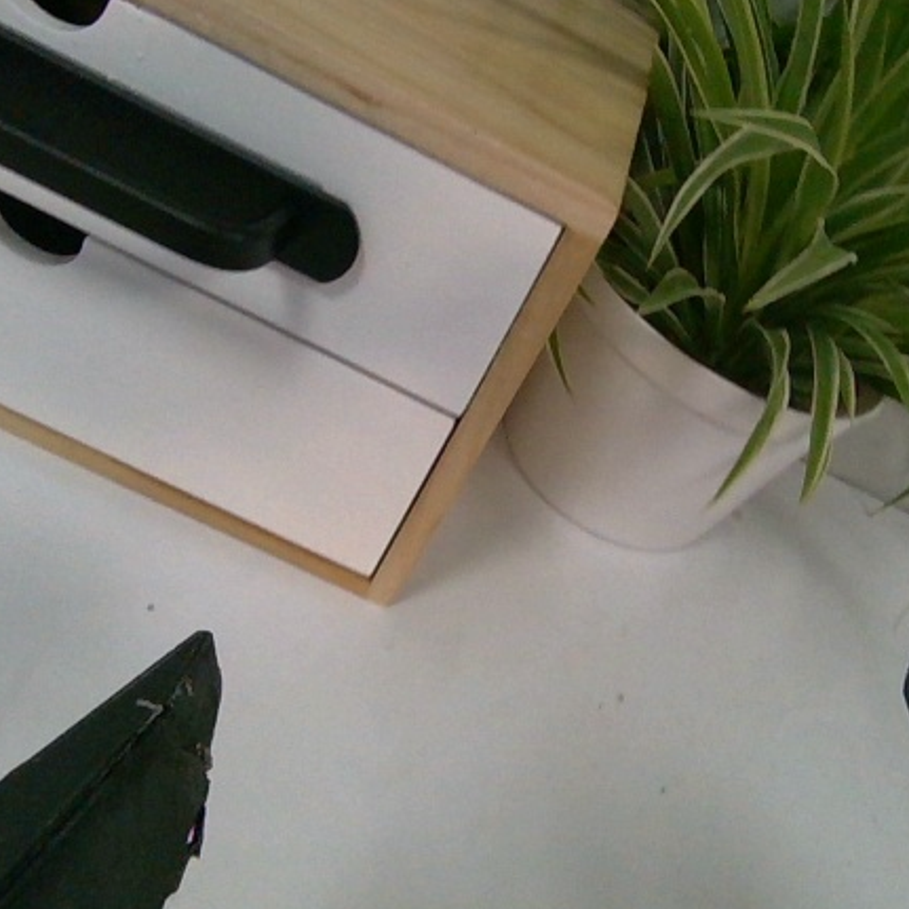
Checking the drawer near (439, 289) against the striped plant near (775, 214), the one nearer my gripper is the drawer.
